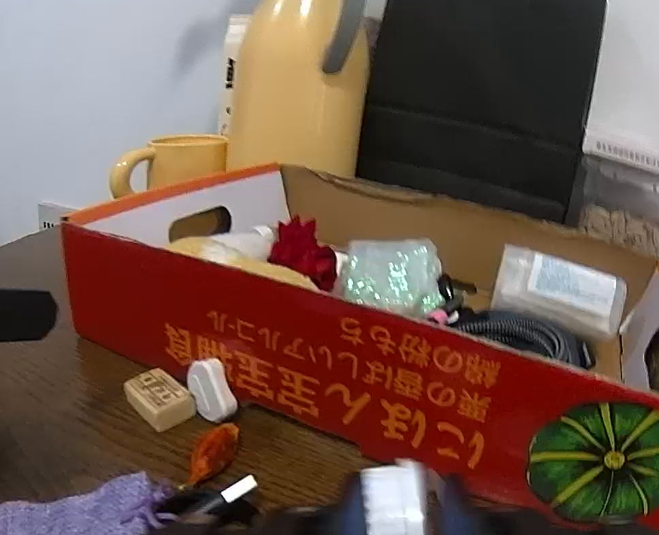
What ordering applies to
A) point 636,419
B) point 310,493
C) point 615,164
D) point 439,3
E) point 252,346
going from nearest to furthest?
1. point 636,419
2. point 310,493
3. point 252,346
4. point 615,164
5. point 439,3

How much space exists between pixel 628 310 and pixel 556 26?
31.7 cm

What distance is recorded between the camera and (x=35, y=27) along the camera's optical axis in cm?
108.0

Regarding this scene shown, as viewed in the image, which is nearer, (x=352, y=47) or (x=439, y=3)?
(x=352, y=47)

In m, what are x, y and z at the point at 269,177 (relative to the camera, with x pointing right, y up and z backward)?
(-0.052, 0.078, -0.432)

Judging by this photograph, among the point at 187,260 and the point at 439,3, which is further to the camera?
the point at 439,3

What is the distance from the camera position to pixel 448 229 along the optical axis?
1.278ft

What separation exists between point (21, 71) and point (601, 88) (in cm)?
137.7

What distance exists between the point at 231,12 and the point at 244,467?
80.2cm

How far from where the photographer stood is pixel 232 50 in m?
0.580

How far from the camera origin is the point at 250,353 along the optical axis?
0.695 feet

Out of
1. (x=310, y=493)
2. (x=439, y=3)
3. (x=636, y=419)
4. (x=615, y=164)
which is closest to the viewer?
(x=636, y=419)

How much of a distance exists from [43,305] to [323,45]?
1.242 ft

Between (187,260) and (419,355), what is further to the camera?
(187,260)

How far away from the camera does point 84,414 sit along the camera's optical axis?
21.5cm

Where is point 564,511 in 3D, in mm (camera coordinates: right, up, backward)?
(90, -92, -163)

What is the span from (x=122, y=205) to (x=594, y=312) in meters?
0.297

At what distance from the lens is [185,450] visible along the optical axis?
19.9 centimetres

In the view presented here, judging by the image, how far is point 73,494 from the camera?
168mm

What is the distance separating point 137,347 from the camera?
0.252 metres

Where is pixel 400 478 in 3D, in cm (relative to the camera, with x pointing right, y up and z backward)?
(1.5, -4.7, -10.5)

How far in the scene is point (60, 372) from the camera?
0.808 ft

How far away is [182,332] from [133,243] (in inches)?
1.89
